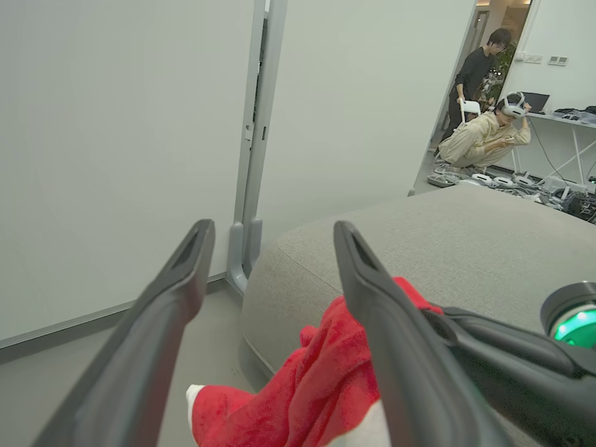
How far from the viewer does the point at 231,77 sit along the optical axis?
644 millimetres

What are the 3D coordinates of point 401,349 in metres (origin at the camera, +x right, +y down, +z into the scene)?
(0.022, 0.027, 0.068)

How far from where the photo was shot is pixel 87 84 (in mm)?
459

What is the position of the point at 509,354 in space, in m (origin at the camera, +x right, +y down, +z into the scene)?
(0.077, 0.048, 0.117)

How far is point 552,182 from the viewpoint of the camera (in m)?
3.15

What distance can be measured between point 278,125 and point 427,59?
73.6cm

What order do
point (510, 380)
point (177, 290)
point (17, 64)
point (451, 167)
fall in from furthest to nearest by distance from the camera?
point (451, 167), point (17, 64), point (510, 380), point (177, 290)

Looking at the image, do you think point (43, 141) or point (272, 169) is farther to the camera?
point (272, 169)

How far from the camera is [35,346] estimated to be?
1.974 ft

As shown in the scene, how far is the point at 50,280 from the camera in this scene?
0.54 meters

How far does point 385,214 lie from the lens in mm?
723

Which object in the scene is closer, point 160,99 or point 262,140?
point 160,99

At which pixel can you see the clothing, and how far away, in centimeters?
(327,385), 12.6 centimeters

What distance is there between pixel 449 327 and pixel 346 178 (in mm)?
1013

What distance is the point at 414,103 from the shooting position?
3.979 ft

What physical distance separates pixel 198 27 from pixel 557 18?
4.23 meters

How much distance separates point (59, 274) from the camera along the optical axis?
0.55 metres

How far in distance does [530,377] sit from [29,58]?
2.069ft
